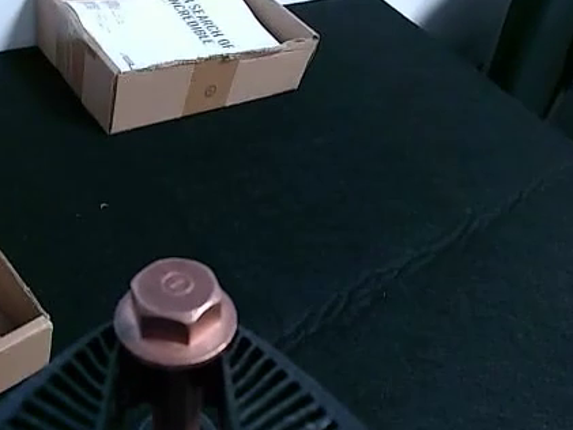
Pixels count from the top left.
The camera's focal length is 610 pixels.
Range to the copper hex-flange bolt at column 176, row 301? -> 103 mm
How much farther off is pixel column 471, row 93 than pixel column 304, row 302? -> 249 mm
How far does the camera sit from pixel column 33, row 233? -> 342 mm
